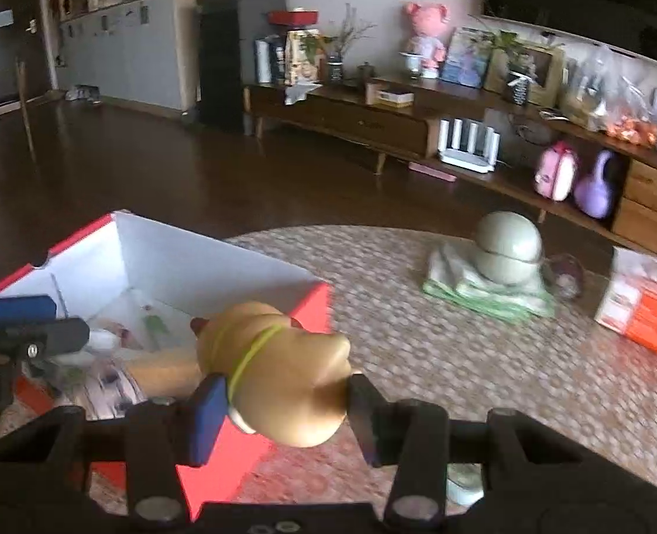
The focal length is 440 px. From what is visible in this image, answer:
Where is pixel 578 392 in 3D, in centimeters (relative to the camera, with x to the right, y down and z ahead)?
(25.7, 12.3, 37.8)

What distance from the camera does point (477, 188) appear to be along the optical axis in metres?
1.934

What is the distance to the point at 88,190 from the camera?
1944 millimetres

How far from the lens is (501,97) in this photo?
5.289 feet

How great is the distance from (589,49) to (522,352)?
1569 mm

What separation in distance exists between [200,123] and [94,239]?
2.555 m

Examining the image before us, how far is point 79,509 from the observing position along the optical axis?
0.048 meters

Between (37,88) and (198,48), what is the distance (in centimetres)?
327.2

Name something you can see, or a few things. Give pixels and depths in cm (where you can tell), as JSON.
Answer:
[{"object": "folded green cloth", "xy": [485, 291], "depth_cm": 49.6}, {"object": "round pale pot", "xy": [507, 248], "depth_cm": 47.8}, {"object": "tan dog toy", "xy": [280, 373], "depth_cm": 13.0}, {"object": "striped pale toy", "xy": [110, 386]}, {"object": "red box", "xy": [262, 443]}, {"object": "orange tissue box", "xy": [650, 311], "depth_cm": 40.7}]

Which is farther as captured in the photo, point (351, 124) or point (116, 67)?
point (116, 67)

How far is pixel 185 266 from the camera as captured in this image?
0.421 m

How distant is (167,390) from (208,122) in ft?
8.812

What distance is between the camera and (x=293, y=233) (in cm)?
61.4

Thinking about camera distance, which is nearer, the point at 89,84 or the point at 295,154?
the point at 295,154

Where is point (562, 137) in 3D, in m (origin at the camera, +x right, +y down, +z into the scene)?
(0.931, -0.509, 1.494)

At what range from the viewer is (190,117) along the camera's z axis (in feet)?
8.960

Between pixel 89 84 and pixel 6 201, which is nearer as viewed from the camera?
pixel 6 201

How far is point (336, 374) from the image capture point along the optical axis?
0.131m
